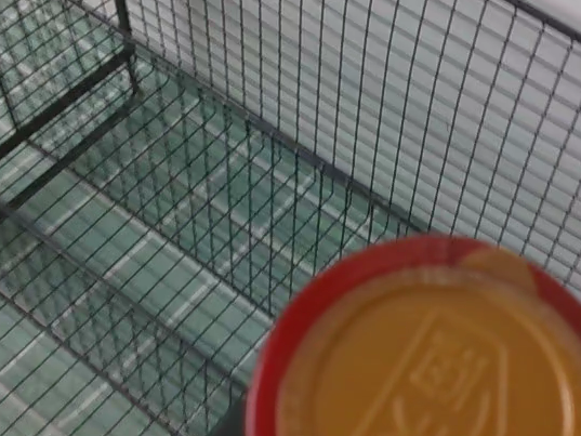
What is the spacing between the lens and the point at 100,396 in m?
0.532

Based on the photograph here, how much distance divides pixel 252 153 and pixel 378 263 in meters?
0.547

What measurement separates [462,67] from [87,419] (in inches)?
10.44

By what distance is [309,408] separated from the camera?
0.256 feet

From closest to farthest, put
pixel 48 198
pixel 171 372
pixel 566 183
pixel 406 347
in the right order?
pixel 406 347 < pixel 566 183 < pixel 171 372 < pixel 48 198

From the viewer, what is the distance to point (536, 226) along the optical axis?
528 mm

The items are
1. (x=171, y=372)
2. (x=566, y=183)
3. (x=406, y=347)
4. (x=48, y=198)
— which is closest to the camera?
(x=406, y=347)

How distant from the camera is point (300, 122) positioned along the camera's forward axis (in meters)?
0.608

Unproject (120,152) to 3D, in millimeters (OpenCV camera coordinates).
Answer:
(-106, -42, 625)

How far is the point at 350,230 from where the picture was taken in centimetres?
59.3

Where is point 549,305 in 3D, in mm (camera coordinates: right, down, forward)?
(22, 8, 83)

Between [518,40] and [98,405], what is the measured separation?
11.29 inches

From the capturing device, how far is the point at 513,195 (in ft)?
1.697

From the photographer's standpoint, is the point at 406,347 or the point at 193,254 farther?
the point at 193,254

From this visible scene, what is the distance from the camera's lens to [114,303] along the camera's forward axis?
22.25 inches

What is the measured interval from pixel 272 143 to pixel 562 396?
557 millimetres

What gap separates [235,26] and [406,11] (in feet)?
0.462

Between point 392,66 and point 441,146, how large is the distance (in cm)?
5.4

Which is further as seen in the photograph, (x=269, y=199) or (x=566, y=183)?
(x=269, y=199)

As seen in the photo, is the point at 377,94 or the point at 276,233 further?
the point at 276,233

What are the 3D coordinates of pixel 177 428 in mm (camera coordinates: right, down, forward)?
(-59, 111, 524)

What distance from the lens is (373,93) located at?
1.745 ft

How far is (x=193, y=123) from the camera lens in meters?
0.640
